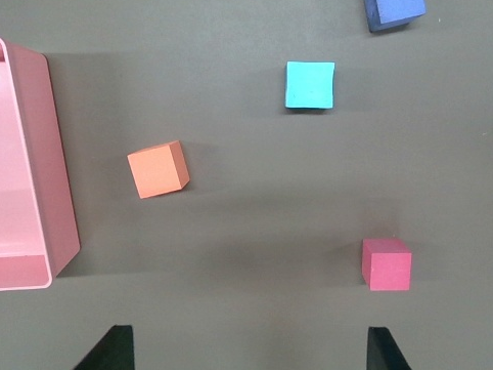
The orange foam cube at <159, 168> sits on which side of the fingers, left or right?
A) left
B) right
A
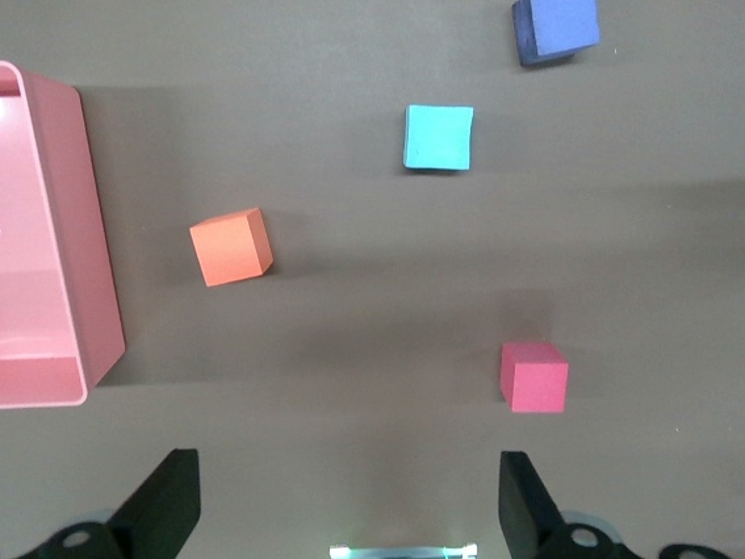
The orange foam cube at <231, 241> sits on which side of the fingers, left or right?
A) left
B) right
A
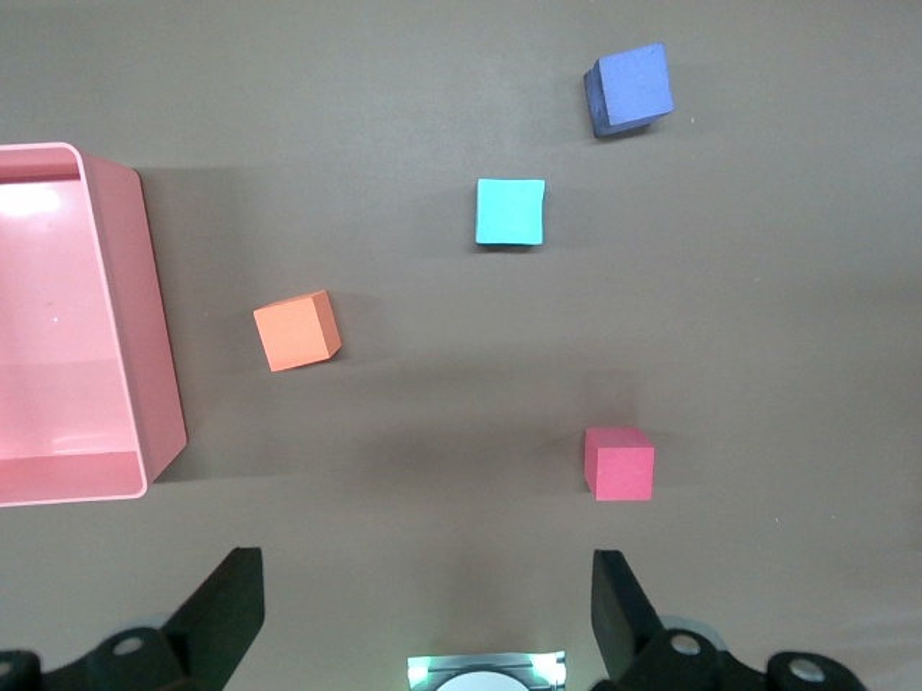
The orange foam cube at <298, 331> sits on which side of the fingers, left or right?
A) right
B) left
B
